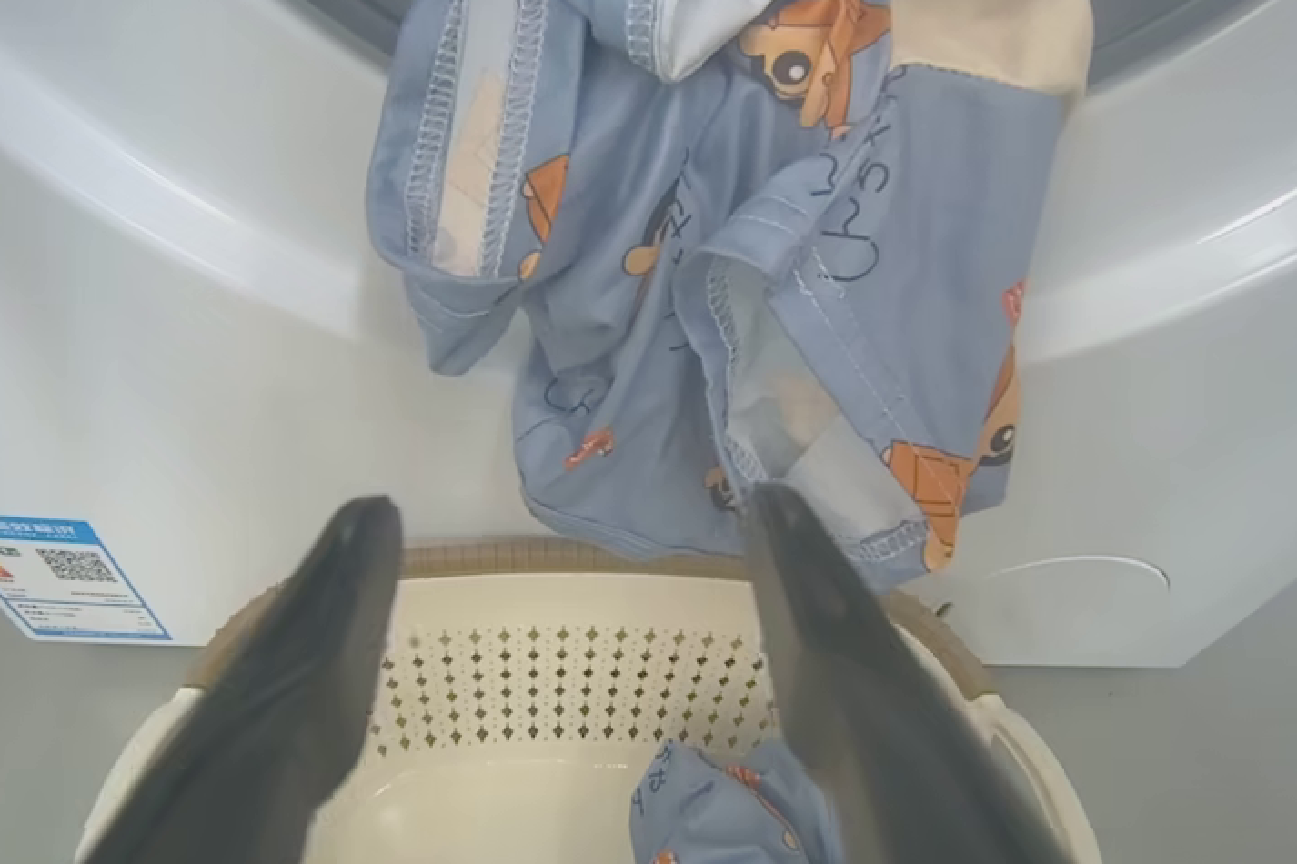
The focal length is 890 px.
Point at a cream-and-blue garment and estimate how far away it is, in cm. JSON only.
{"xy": [723, 115], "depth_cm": 20.8}
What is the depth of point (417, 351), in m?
0.274
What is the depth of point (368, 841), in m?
0.393
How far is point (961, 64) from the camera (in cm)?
20.7
